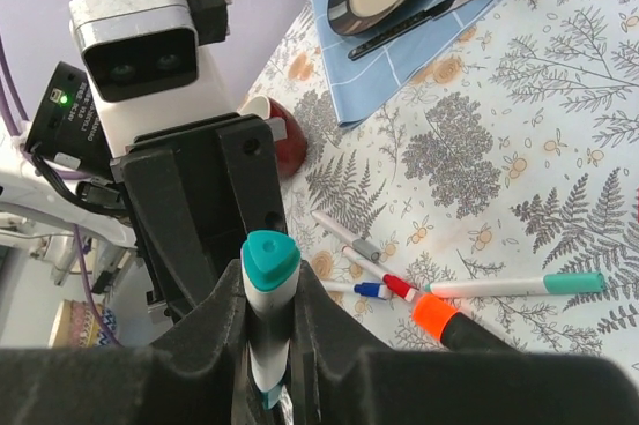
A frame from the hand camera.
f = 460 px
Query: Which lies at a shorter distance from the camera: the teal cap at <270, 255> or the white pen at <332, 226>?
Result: The teal cap is the nearer one.
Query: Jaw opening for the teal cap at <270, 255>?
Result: 0.5 in or so.
